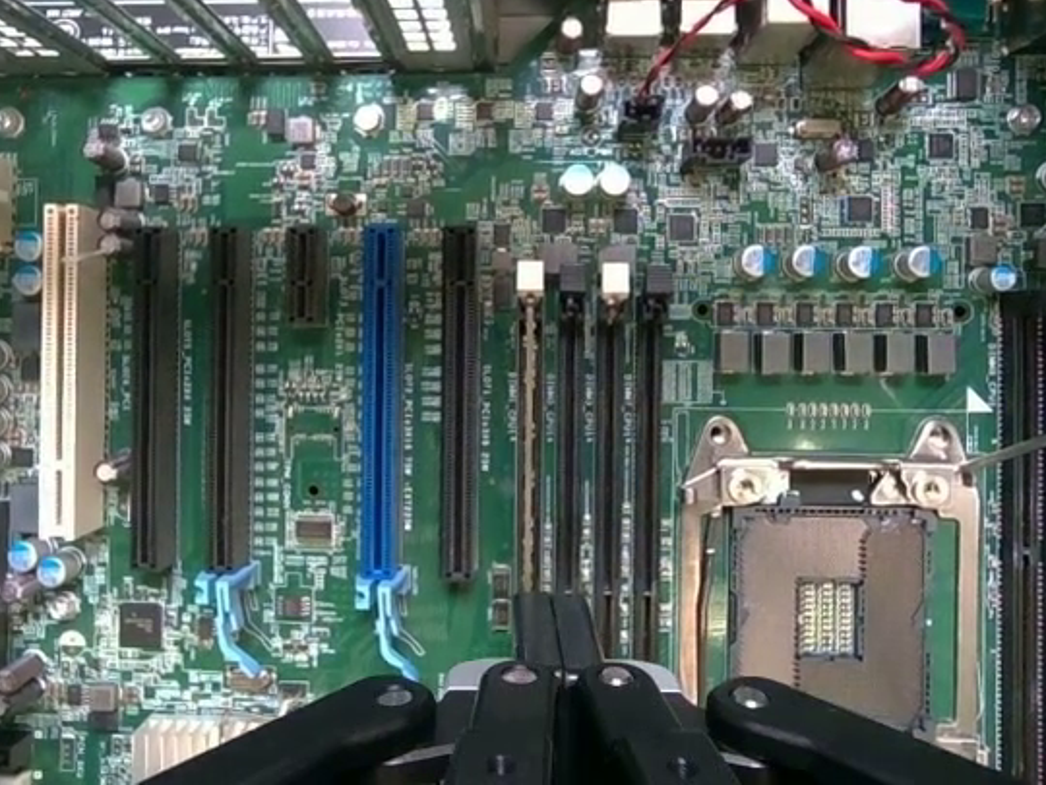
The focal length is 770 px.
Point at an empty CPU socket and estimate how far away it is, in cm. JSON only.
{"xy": [831, 582], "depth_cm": 19.6}
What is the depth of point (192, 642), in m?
0.205
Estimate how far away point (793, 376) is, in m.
0.199
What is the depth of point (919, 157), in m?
0.198
